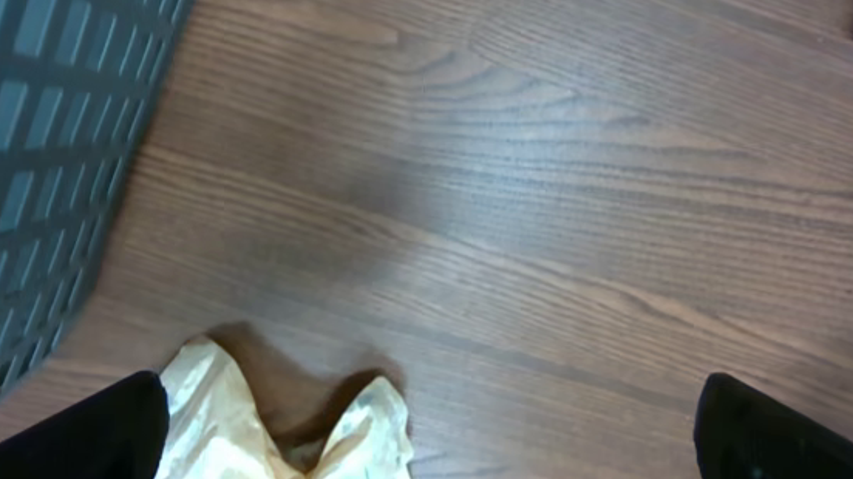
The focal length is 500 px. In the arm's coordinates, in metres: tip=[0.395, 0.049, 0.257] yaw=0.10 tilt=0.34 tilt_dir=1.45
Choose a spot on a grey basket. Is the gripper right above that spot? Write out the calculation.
Grey basket: at (56, 16)
Where the gripper would land: (395, 225)
Error right in the picture ~ -0.128 m
Error up in the picture ~ 0.097 m
Picture right, in the arm's axes = (cos(yaw), sin(yaw)) = (cos(0.10), sin(0.10)) = (0.995, 0.100)
Picture up, in the arm's axes = (-sin(yaw), cos(yaw)) = (-0.100, 0.995)
Move = error right * picture right + error up * picture up = -0.128 * (0.995, 0.100) + 0.097 * (-0.100, 0.995) = (-0.137, 0.084) m
Goal = tip + move = (0.395, 0.049) + (-0.137, 0.084) = (0.258, 0.133) m
Distance to move = sqrt((-0.137)**2 + 0.084**2) = 0.161 m
Lined up (within 0.02 m)? 0.161 >= 0.02, so no
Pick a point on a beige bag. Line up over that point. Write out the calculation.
Beige bag: at (224, 464)
Where the gripper would land: (395, 225)
Error right in the picture ~ -0.108 m
Error up in the picture ~ -0.143 m
Picture right, in the arm's axes = (cos(yaw), sin(yaw)) = (cos(0.10), sin(0.10)) = (0.995, 0.100)
Picture up, in the arm's axes = (-sin(yaw), cos(yaw)) = (-0.100, 0.995)
Move = error right * picture right + error up * picture up = -0.108 * (0.995, 0.100) + (-0.143) * (-0.100, 0.995) = (-0.093, -0.153) m
Goal = tip + move = (0.395, 0.049) + (-0.093, -0.153) = (0.302, -0.104) m
Distance to move = sqrt((-0.093)**2 + (-0.153)**2) = 0.179 m
Already lined up (within 0.02 m)? 0.179 >= 0.02, so no
